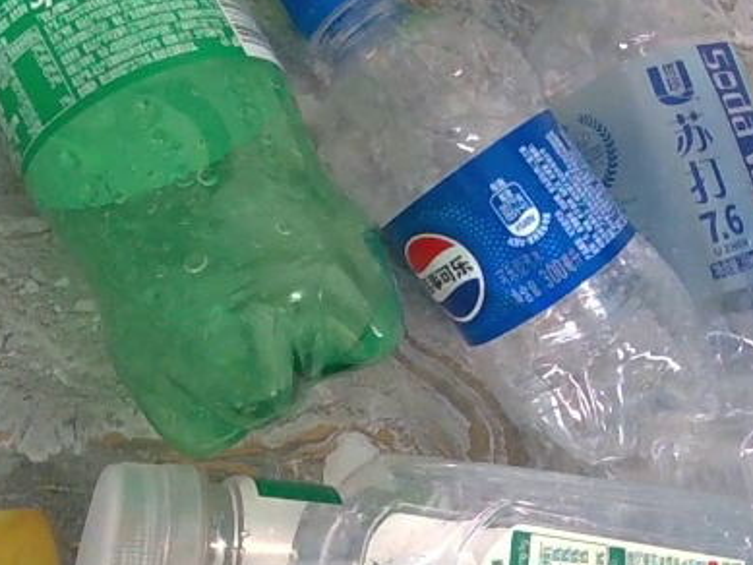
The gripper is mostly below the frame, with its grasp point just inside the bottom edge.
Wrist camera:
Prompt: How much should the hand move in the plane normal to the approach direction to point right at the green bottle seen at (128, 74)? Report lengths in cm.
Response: Left: 5.7 centimeters, up: 4.2 centimeters

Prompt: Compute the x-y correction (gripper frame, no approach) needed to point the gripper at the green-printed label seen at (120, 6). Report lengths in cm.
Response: Left: 5.9 centimeters, up: 5.4 centimeters

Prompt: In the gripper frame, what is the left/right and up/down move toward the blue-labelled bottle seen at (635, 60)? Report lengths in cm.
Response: Right: 6.1 centimeters, up: 2.9 centimeters

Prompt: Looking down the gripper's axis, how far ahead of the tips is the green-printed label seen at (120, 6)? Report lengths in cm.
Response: 8.2 centimeters

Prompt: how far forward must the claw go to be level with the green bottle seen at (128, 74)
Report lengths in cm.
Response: 7.5 centimeters

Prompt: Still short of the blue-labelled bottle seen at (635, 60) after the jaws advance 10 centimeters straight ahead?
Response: Yes

